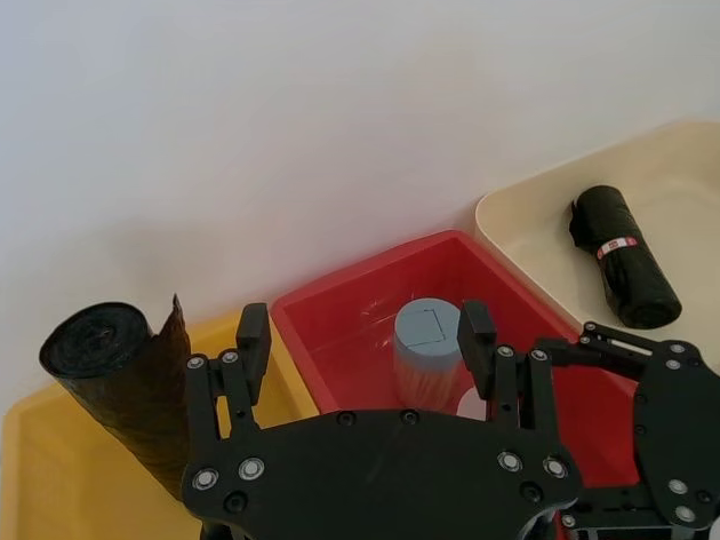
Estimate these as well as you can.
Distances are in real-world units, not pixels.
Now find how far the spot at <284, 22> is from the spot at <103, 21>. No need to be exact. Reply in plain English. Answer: The direct distance between the spot at <103, 21> and the spot at <284, 22> works out to 9 centimeters.
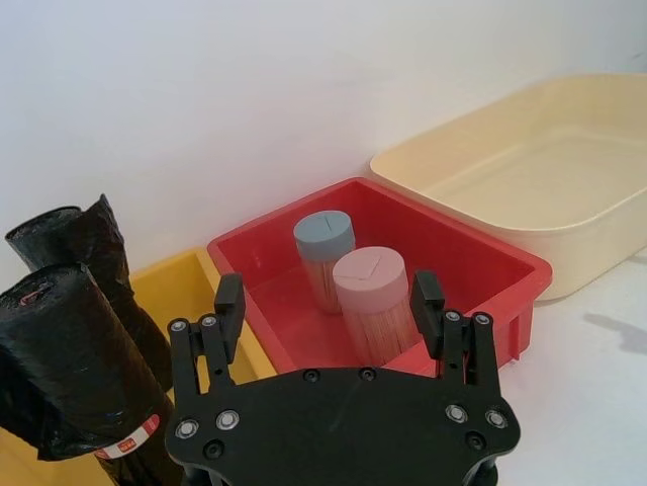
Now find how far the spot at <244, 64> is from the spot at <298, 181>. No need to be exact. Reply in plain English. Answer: The direct distance between the spot at <298, 181> and the spot at <244, 64> works out to 13 centimeters.
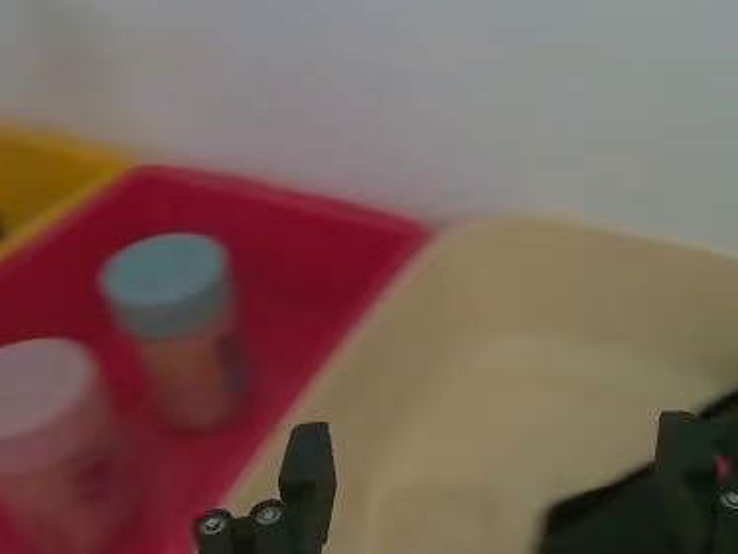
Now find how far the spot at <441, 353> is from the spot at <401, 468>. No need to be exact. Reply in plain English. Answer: The direct distance between the spot at <401, 468> and the spot at <441, 353> works out to 6 centimeters.
